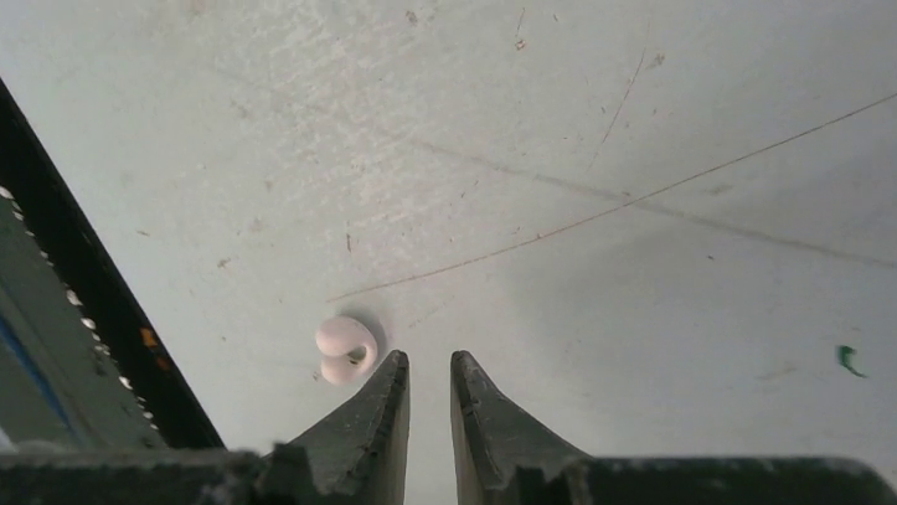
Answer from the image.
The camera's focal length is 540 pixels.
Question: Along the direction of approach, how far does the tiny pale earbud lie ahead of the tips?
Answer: 3.7 cm

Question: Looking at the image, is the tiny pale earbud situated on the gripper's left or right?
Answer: left

